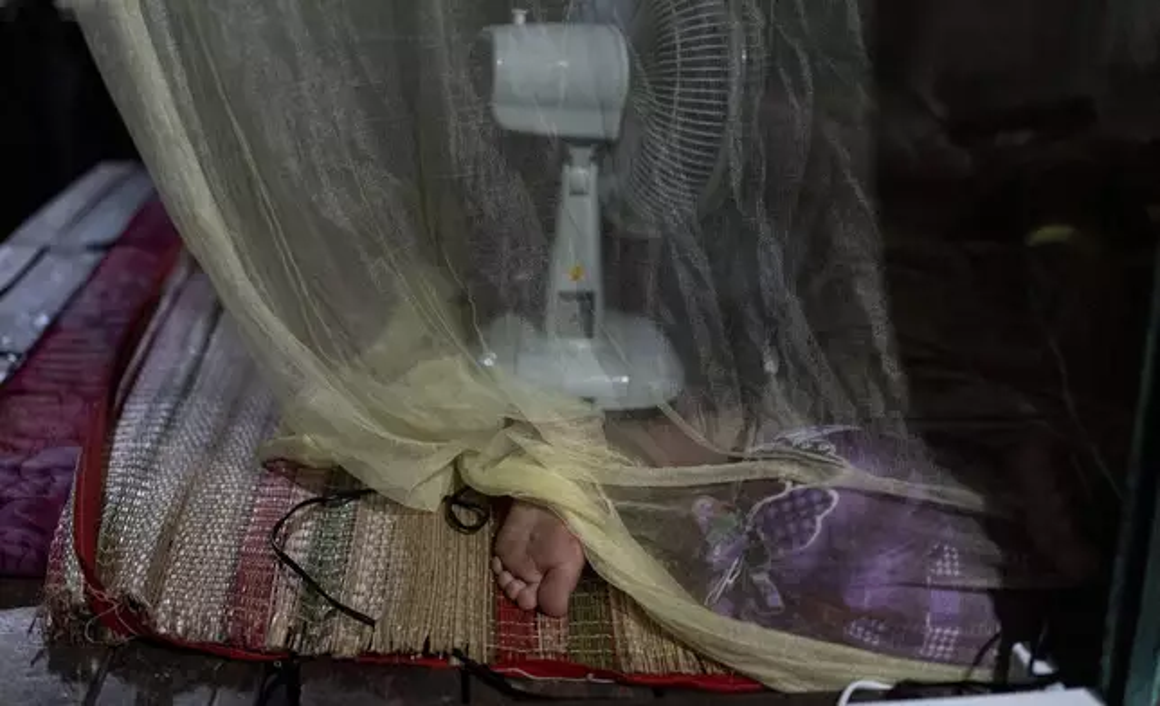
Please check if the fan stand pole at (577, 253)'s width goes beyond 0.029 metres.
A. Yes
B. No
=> A. Yes
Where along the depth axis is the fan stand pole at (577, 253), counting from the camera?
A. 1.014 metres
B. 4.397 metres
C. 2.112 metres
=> C. 2.112 metres
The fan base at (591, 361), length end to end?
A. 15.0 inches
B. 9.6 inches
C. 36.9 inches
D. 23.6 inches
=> B. 9.6 inches
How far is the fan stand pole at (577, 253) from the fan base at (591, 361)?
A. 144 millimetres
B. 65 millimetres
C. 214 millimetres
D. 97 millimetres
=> A. 144 millimetres
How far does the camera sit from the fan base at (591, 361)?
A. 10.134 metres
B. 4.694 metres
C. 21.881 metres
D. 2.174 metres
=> D. 2.174 metres
